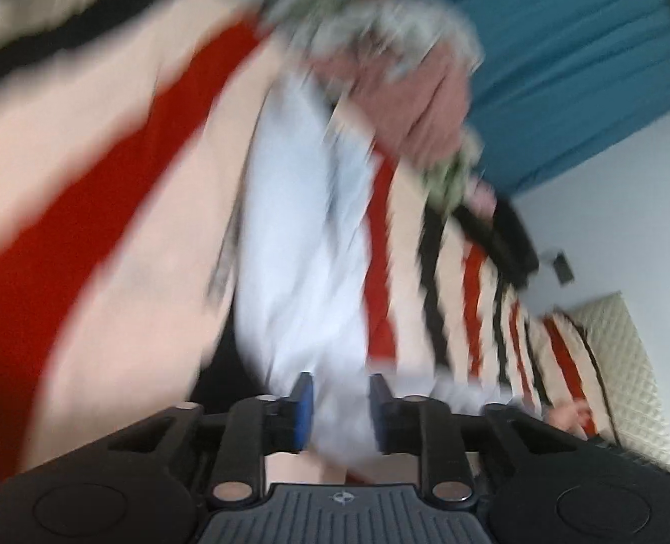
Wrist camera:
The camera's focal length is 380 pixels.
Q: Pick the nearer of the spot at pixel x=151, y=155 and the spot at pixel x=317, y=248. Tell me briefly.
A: The spot at pixel x=151, y=155, it seems.
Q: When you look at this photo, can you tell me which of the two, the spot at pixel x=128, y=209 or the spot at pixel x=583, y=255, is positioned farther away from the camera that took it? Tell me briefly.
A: The spot at pixel x=583, y=255.
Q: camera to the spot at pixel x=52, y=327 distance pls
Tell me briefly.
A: About 208 mm.
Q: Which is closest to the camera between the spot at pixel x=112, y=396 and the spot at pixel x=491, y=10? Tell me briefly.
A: The spot at pixel x=112, y=396, it seems.
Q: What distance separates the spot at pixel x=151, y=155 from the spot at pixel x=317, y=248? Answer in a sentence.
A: That's roughly 229 mm.
